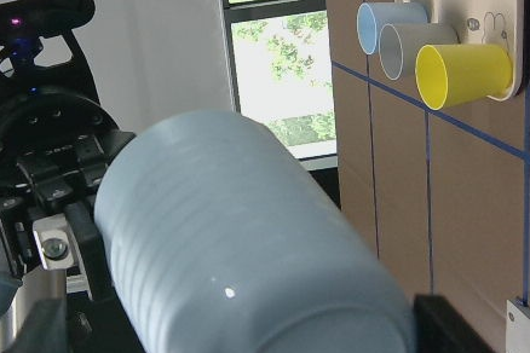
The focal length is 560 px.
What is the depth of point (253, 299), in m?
0.117
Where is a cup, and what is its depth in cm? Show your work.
Location: (455, 73)
Edges: (463, 45), (465, 102)
Apparent size = √((465 - 463)² + (102 - 45)²) = 57 px
Physical size ≈ 6.5 cm
Depth = focal length × physical size / apparent size = 560 × 6.5 / 57 = 63.9 cm
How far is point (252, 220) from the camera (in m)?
0.135
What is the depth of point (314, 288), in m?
0.116
